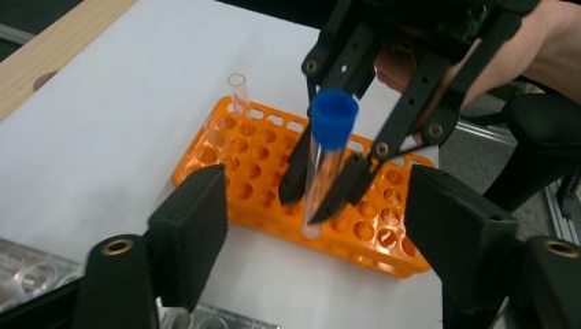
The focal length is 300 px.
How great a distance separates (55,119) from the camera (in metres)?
0.34

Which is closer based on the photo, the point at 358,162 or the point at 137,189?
the point at 358,162

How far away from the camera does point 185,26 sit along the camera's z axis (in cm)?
45.9

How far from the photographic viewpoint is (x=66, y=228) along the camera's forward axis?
0.909 feet

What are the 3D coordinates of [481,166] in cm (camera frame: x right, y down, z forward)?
(82.7, 0.8, 127.9)

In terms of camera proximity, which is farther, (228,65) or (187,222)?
(228,65)

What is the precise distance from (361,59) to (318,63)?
0.066ft

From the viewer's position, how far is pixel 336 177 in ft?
0.44

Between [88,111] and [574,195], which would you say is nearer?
[88,111]

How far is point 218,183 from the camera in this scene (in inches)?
3.50

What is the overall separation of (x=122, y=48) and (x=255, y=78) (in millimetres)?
192

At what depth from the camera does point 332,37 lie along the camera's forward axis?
14.1 centimetres

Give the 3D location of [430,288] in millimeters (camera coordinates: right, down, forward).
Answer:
(138, 122, 291)

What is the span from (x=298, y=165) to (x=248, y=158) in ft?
0.49

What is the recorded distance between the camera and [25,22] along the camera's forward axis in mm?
1371

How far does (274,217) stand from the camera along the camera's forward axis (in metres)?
0.26

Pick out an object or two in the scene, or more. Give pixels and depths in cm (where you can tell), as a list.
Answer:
- blue cap (326, 145): 11.2 cm
- uncapped clear tube (236, 92)
- orange rack (274, 161): 29.2 cm

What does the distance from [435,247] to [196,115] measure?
335mm
